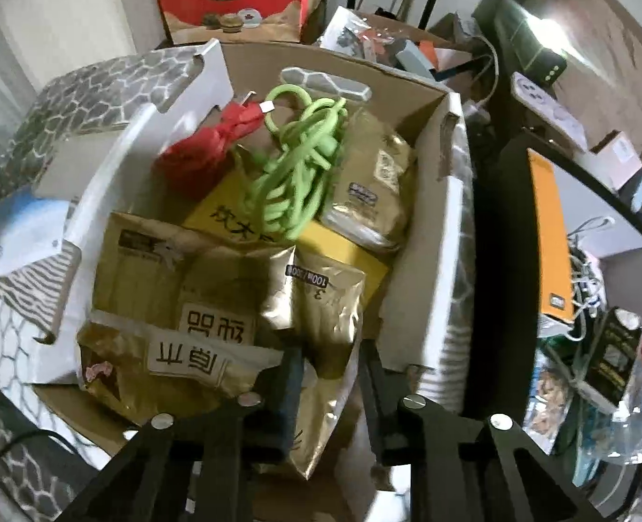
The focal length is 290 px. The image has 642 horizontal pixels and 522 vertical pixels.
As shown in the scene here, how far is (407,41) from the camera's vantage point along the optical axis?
47.5cm

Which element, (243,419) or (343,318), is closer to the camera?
(243,419)

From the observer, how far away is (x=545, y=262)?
13.7 cm

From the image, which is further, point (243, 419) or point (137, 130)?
point (137, 130)

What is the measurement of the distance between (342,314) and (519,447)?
79 millimetres

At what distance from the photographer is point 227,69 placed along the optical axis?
0.593 feet

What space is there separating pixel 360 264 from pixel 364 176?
0.053 meters

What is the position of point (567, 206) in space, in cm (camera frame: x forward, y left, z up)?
(21.2, -25.2, 5.9)

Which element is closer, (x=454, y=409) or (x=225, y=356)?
(x=225, y=356)

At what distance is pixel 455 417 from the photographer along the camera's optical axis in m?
0.065

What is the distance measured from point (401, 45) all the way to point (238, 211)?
0.571 metres

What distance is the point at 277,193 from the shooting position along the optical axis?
5.89 inches

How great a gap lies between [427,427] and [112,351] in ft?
0.435

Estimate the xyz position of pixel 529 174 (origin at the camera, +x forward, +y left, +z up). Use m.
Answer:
(0.152, -0.140, 0.060)

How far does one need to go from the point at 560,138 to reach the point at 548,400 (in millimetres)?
348

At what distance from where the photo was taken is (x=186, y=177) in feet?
0.529

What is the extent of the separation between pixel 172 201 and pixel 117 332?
0.329 feet

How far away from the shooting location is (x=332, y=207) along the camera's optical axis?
0.461 ft

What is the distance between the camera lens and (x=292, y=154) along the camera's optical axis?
0.156 m

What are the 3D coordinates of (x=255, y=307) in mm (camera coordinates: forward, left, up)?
(109, 25, -18)

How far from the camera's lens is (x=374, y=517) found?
7.9 centimetres

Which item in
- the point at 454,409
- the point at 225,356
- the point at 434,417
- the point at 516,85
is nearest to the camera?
the point at 434,417

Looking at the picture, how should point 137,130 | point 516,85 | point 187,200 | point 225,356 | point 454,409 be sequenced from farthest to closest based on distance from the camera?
point 516,85
point 187,200
point 454,409
point 137,130
point 225,356
